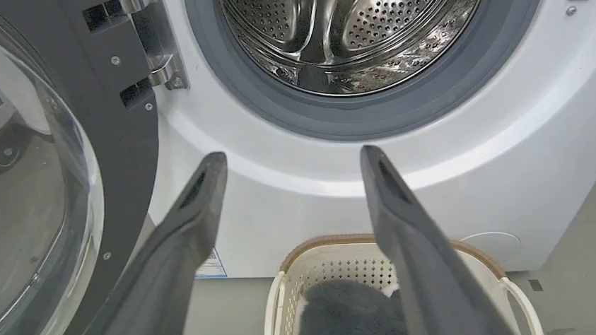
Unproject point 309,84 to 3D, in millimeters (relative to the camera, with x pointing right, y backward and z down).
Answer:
(15, -505, -124)

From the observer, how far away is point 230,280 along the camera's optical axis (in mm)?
654

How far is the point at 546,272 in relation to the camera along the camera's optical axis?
0.613 m

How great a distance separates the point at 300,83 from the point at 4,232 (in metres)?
0.374

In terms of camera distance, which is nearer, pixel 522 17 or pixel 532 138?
pixel 522 17

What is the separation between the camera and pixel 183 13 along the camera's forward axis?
1.082 ft

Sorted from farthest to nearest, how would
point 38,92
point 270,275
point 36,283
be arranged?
point 270,275 → point 36,283 → point 38,92

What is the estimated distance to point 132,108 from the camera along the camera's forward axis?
318 mm

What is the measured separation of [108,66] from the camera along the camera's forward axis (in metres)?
0.285

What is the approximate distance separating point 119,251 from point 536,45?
0.476 metres

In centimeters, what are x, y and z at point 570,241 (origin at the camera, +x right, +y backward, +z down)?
(50.1, -64.8, 13.6)

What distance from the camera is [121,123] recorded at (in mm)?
313

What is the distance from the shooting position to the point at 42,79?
9.69 inches

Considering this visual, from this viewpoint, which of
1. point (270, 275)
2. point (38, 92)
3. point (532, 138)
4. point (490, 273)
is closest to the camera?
point (38, 92)

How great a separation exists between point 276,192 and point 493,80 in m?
0.293

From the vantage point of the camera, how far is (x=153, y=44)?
34.5 centimetres

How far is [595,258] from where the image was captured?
62.1 cm

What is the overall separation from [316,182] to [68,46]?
321 mm

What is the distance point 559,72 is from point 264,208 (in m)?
0.389

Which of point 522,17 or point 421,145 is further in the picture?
point 421,145

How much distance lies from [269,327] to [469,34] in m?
0.409

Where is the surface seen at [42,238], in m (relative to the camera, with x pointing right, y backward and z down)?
(-0.225, -0.302, 0.063)

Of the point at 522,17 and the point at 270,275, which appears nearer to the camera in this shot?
the point at 522,17
